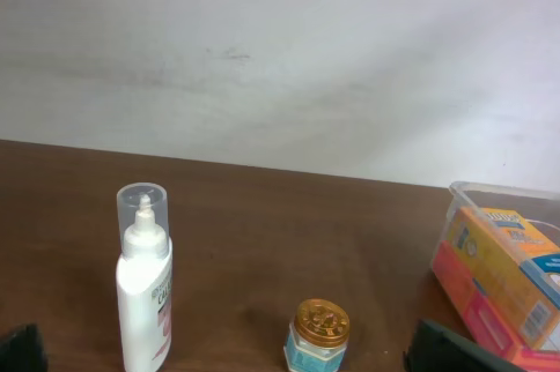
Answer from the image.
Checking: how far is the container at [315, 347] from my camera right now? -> 263 mm
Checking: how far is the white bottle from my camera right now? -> 226 mm
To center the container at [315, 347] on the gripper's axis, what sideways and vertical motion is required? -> right: 60 mm / down: 131 mm
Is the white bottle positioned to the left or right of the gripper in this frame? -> left
